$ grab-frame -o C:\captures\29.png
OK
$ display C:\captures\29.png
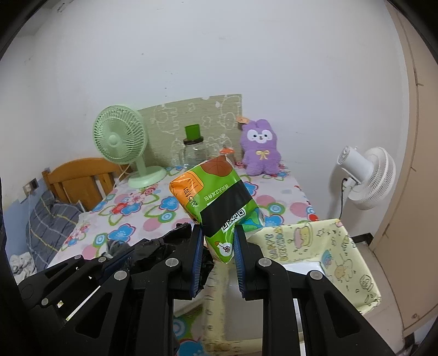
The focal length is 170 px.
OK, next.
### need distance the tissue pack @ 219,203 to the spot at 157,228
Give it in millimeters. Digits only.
333

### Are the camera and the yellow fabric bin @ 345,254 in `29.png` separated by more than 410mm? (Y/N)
N.

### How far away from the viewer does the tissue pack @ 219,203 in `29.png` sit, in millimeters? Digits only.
118

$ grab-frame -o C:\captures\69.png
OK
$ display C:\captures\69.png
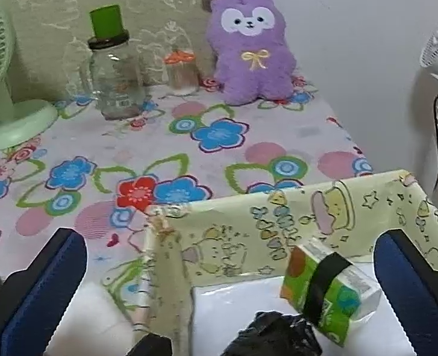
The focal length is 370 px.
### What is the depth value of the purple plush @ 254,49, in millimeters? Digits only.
582

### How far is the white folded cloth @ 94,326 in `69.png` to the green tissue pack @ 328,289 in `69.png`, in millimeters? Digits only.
177

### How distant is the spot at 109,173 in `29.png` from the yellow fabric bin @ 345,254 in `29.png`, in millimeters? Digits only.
993

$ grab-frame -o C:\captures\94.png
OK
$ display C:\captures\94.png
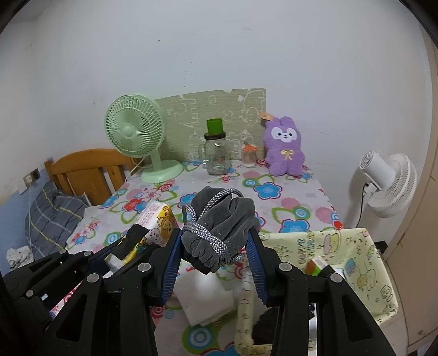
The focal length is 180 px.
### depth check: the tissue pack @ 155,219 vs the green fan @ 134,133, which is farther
green fan

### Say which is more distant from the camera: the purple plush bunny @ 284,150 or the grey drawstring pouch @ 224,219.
purple plush bunny

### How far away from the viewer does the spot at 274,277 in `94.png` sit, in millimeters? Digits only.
71

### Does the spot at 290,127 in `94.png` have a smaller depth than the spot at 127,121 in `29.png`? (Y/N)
N.

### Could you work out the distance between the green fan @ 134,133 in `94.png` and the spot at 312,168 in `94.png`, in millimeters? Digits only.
709

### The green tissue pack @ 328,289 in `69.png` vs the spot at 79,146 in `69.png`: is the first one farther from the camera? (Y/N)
N.

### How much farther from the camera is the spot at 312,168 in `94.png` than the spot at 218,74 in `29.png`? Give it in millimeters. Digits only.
147

